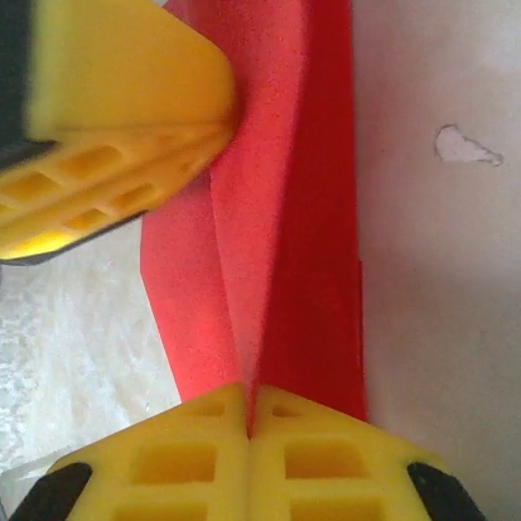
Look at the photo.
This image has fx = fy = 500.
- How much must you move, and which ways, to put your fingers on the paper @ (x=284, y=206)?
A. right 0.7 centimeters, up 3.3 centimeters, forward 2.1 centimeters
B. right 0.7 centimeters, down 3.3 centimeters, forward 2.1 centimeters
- A
